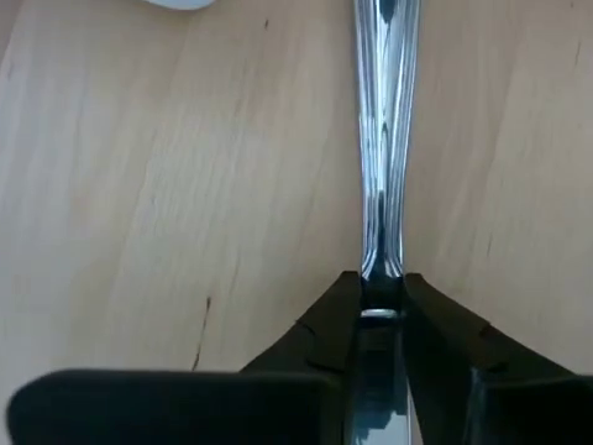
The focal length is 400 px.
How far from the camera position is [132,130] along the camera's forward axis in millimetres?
90

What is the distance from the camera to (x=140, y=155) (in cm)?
9.1

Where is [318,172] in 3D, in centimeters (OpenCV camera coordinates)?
(0.5, -1.1, 8.6)

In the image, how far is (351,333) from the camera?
73 mm

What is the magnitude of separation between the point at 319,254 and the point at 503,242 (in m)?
0.041

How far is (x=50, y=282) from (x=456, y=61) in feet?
0.337

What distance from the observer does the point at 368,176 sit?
0.284 feet

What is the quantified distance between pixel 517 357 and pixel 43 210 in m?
0.099

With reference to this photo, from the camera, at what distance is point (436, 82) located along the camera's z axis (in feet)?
0.279

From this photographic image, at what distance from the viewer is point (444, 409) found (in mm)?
68

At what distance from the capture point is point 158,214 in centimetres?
8.8

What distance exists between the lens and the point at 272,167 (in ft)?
0.282

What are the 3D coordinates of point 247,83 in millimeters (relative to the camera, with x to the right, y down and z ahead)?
(-10, -29, 86)

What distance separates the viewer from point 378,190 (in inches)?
3.41

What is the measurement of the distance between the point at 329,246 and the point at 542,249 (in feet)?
0.157

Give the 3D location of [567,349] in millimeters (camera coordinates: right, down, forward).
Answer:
(62, 29, 85)

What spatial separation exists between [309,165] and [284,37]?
2.7 cm

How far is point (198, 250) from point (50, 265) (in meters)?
0.035
